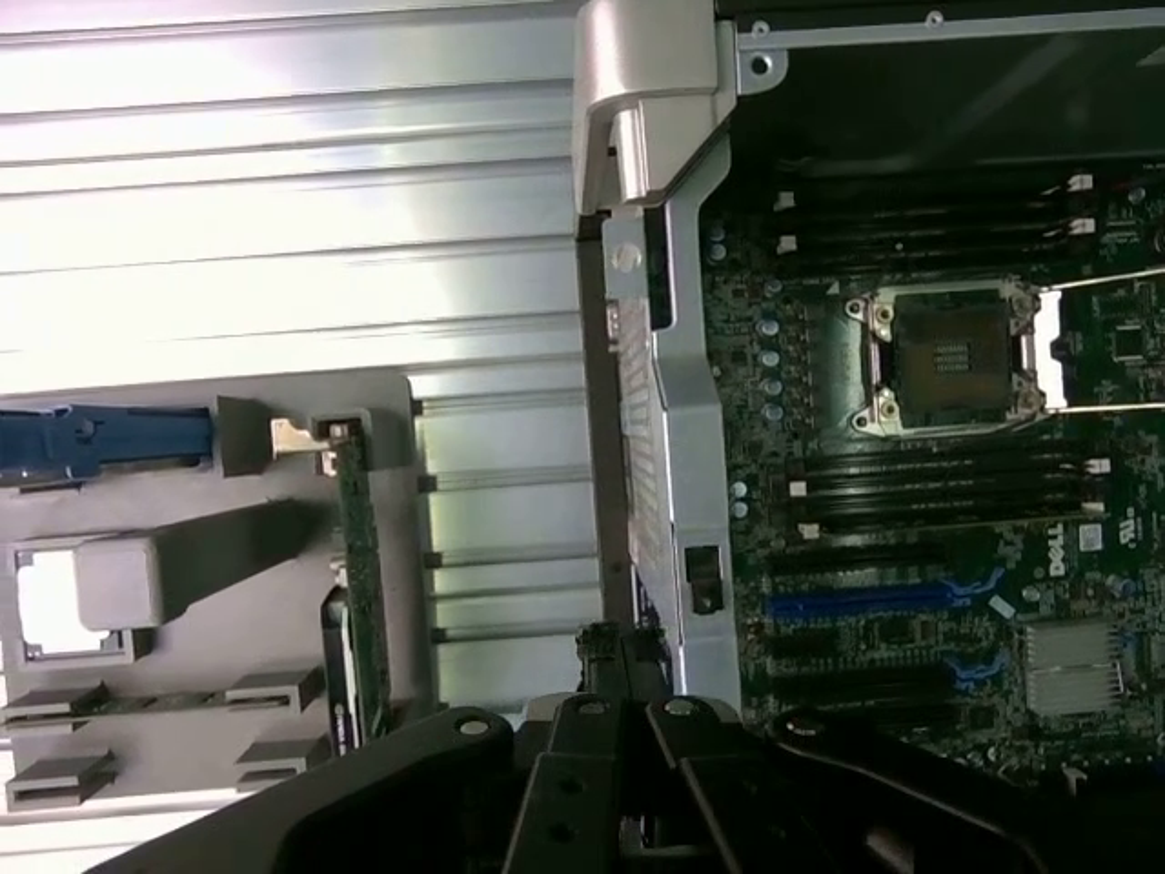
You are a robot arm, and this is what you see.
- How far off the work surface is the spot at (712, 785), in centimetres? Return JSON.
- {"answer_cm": 28.3}
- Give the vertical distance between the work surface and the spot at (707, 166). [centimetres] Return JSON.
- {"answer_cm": 15.1}
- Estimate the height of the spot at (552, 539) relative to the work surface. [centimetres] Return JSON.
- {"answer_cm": 0.0}
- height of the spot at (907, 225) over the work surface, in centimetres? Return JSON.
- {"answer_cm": 1.8}
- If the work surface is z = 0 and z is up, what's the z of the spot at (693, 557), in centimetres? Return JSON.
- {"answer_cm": 16.4}
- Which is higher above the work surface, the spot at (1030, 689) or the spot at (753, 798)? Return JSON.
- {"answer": "spot at (753, 798)"}
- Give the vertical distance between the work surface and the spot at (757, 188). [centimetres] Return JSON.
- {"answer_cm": 2.2}
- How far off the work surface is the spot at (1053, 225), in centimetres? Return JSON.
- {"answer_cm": 1.9}
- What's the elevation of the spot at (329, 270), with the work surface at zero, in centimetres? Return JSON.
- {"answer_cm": 0.0}
